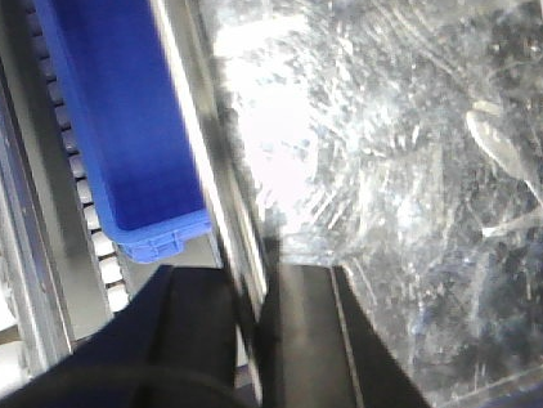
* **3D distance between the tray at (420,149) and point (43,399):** 4.4 inches
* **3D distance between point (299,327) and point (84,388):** 1.4 inches
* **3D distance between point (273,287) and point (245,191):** 1.3 inches
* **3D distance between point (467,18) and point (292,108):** 2.0 inches
